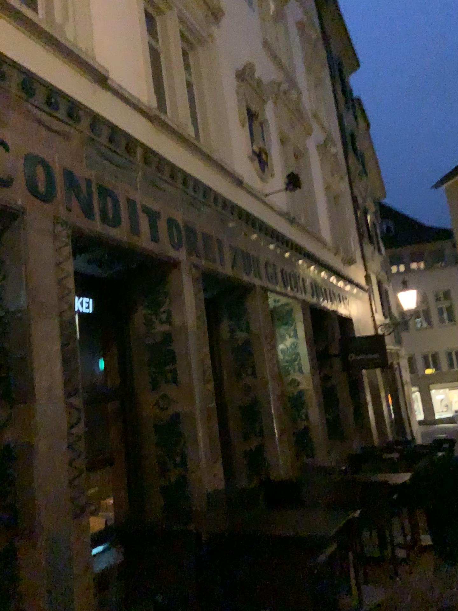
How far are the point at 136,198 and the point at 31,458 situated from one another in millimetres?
2248

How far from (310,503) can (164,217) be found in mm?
2793

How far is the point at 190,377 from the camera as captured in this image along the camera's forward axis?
4559 mm

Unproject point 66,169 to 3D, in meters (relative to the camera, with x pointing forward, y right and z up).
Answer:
(3.52, -1.12, 0.90)

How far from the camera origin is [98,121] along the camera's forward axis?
395cm

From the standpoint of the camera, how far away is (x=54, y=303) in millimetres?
3168

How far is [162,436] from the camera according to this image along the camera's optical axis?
14.6 ft

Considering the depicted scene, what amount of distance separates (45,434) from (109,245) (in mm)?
1557

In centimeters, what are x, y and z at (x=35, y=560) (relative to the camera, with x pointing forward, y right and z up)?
(271, -103, -141)

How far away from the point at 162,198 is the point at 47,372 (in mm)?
2121

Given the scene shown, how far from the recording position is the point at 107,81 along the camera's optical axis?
4094mm

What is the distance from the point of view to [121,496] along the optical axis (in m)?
4.60

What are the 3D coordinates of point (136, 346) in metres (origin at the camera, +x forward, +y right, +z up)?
(4.65, -0.85, -0.43)

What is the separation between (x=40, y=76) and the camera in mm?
3436

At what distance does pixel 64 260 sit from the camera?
3346mm

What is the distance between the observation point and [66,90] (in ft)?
12.0
